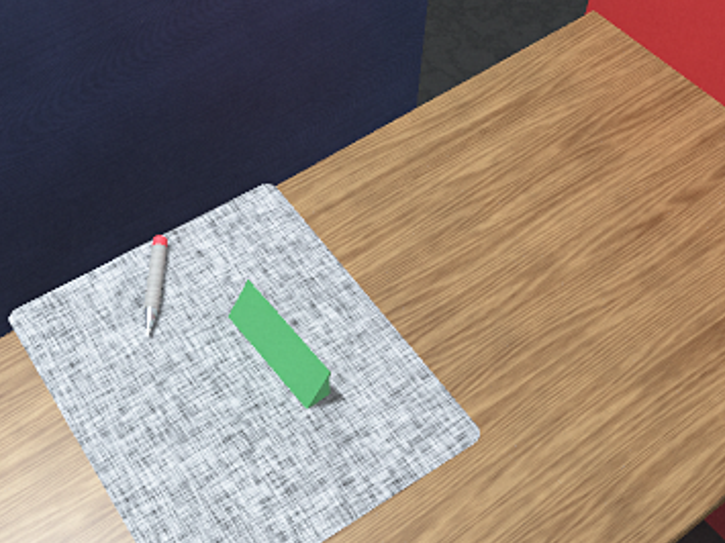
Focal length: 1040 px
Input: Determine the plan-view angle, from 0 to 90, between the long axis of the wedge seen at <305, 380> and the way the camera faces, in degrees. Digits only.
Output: 42
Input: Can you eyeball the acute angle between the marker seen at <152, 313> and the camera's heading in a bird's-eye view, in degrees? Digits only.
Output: 3
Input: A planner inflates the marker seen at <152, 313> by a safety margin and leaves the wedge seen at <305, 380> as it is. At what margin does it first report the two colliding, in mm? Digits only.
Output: 71
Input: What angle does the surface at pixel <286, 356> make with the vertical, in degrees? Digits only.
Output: 34
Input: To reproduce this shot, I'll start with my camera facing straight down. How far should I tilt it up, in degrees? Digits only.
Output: 35
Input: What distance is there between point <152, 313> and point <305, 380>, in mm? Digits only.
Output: 175
